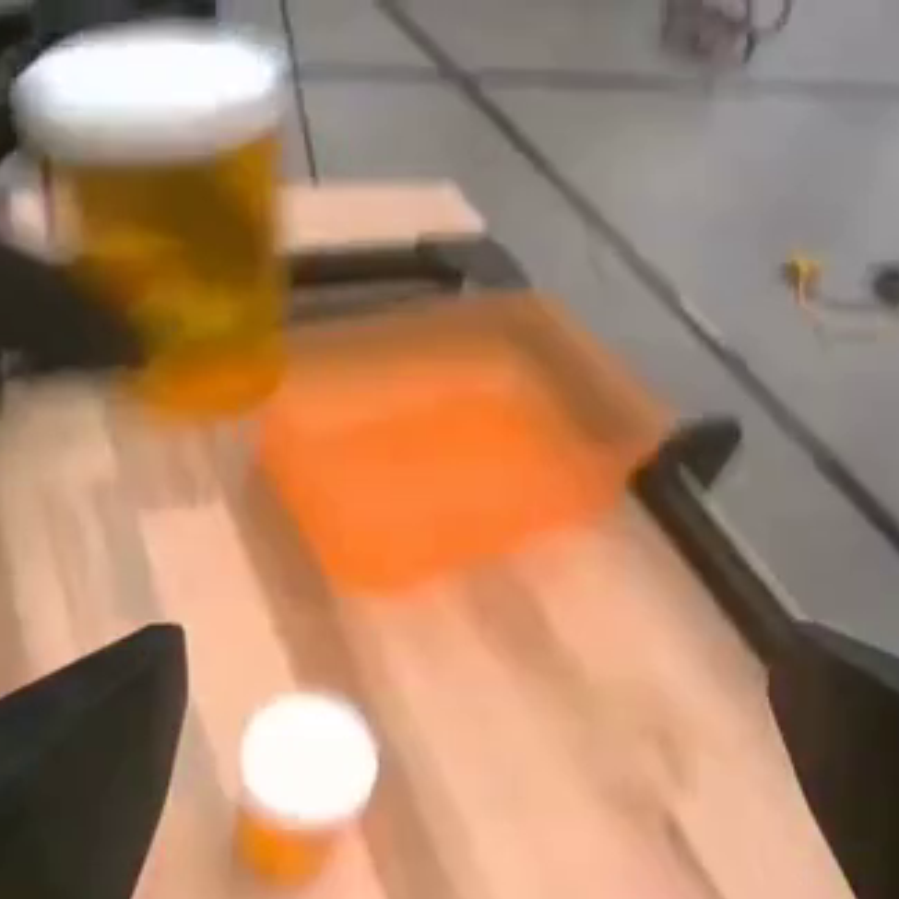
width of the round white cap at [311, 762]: 44 millimetres
